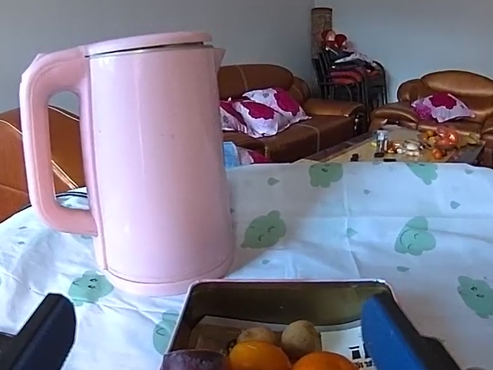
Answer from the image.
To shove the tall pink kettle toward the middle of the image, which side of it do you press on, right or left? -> left
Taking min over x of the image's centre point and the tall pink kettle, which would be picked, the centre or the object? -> the object
